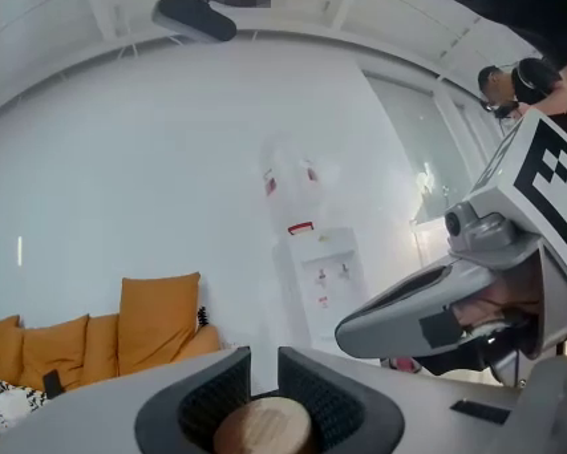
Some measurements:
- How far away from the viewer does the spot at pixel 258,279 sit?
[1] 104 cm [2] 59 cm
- [1]
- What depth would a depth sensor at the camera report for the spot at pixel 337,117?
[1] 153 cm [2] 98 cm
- [1]
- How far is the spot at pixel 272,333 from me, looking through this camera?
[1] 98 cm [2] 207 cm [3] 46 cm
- [1]
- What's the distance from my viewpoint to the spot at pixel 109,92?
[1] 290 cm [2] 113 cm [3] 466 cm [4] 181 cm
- [2]
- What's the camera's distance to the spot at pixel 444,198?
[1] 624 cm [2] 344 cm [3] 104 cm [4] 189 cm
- [4]
